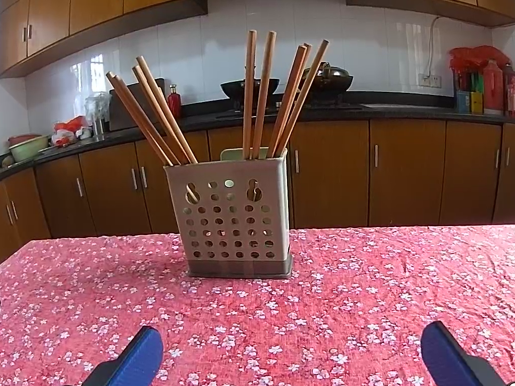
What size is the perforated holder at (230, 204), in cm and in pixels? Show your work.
True size ≈ 15.2 cm
Opposite edges: (225, 150), (231, 277)
Size in pixels = sqrt((231 - 225)^2 + (277 - 150)^2) = 127 px
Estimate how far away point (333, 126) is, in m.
1.339
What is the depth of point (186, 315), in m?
0.303
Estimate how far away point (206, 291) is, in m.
0.343
